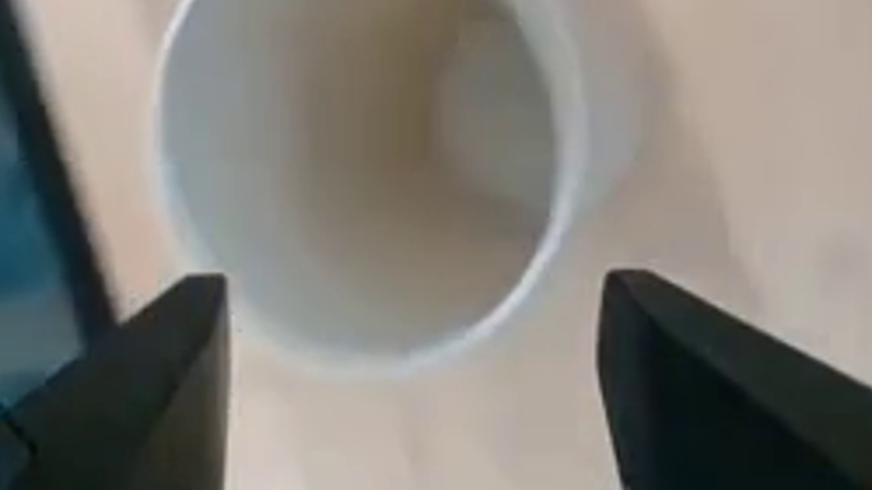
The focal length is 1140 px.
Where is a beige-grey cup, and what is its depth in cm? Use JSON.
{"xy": [369, 138], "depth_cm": 25.8}
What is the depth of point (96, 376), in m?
0.08
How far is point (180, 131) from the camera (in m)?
0.21
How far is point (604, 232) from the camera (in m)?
0.28
